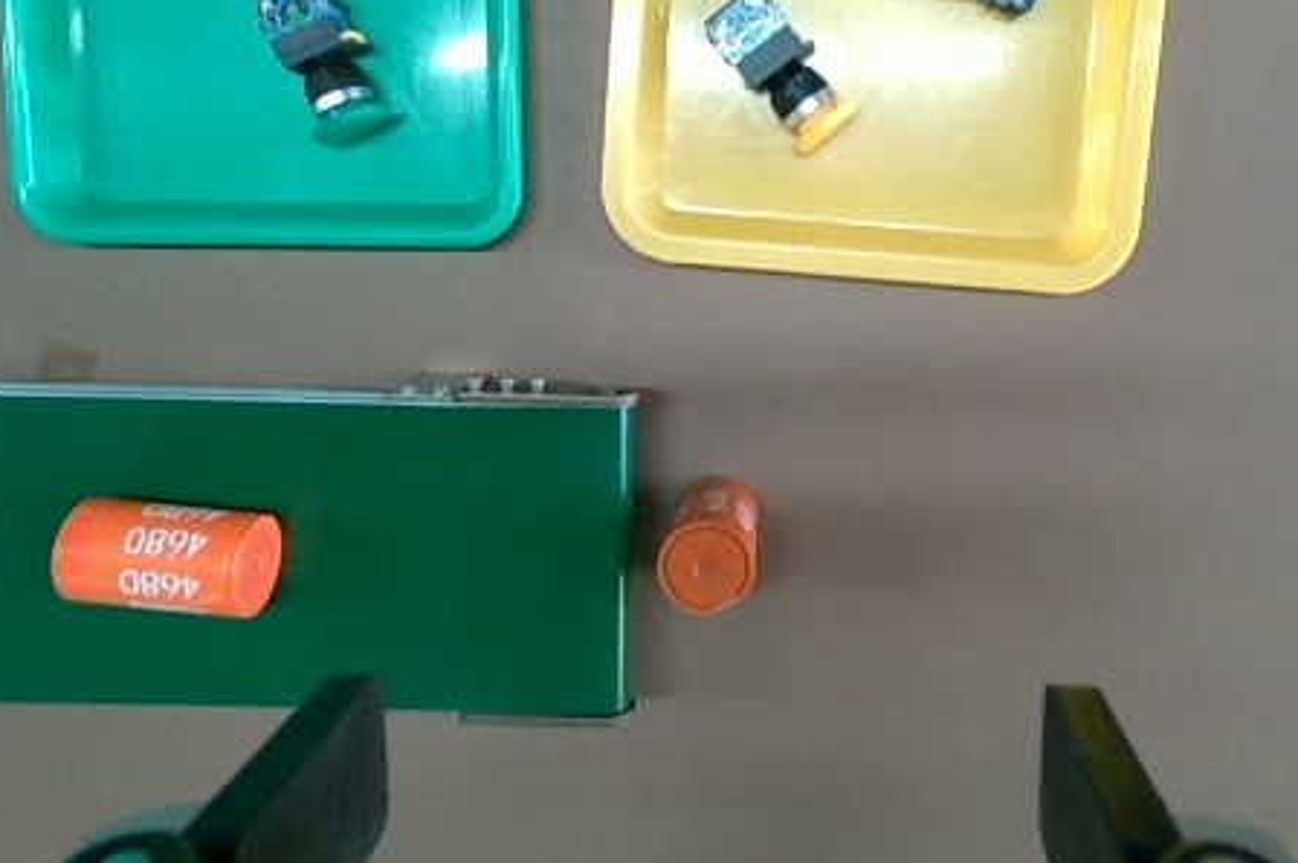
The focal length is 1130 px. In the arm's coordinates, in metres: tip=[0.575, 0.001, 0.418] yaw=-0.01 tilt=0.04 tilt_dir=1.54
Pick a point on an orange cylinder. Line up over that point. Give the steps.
Orange cylinder: pixel (163, 557)
Where the gripper would land: (769, 355)
Gap right in the picture ≈ -0.270 m
Gap up in the picture ≈ -0.075 m
Picture right, in the arm's axes = (cos(yaw), sin(yaw)) = (cos(-0.01), sin(-0.01)) = (1.000, -0.010)
Picture up, in the arm's axes = (-sin(yaw), cos(yaw)) = (0.010, 1.000)
Move = gap right × picture right + gap up × picture up = -0.270 × (1.000, -0.010) + (-0.075) × (0.010, 1.000) = (-0.271, -0.072) m
Goal = tip + move = (0.575, 0.001) + (-0.271, -0.072) = (0.304, -0.071) m
Distance to move = √((-0.271)² + (-0.072)²) = 0.280 m
Lined up before the move (within 0.02 m)? 0.280 ≥ 0.02, so no
